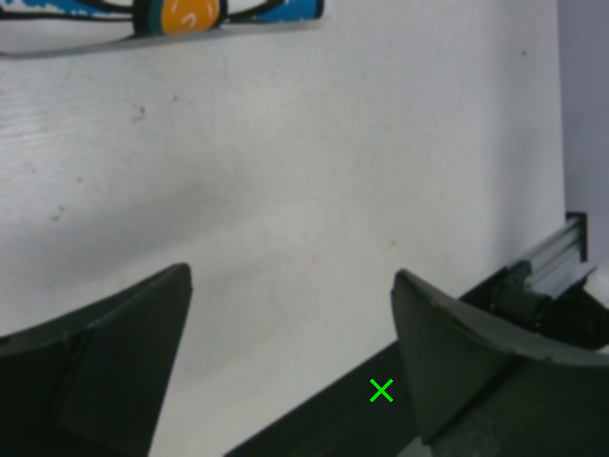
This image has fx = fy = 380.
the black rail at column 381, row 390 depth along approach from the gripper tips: 1.6 in
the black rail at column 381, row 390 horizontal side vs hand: right
